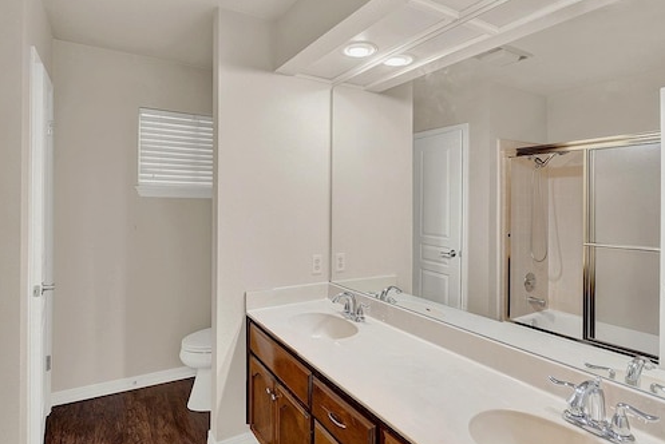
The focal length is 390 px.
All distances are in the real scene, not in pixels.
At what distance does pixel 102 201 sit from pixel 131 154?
0.40 m

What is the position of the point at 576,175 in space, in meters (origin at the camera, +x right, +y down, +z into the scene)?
(0.74, -0.14, 1.28)

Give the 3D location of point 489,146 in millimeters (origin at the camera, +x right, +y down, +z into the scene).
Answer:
(595, -289, 1575)

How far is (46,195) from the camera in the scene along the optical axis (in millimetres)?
2171

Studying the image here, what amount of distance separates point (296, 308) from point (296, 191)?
0.69 metres

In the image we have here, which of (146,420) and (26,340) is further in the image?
(146,420)

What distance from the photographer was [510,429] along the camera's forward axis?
3.85ft

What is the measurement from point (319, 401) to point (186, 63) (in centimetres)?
267

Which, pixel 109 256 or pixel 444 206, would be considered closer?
pixel 444 206

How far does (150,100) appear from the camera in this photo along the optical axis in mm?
2828

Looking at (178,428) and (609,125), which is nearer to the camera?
(609,125)

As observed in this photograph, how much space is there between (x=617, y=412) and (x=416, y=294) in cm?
93

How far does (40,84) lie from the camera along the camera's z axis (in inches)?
73.2

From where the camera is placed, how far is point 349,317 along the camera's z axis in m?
2.07

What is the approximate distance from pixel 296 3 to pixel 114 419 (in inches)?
108

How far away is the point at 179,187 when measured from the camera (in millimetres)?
2938

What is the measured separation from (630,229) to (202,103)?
9.28 ft

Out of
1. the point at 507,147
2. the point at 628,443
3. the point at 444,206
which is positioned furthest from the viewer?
the point at 444,206

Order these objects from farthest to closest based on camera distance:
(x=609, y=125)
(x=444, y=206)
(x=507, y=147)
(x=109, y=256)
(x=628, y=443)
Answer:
1. (x=109, y=256)
2. (x=444, y=206)
3. (x=507, y=147)
4. (x=609, y=125)
5. (x=628, y=443)

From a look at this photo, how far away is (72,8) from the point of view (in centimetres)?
211

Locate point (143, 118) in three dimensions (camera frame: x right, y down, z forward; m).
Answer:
(-1.41, -0.77, 2.81)

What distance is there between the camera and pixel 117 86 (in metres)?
2.70

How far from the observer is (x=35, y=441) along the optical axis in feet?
5.96
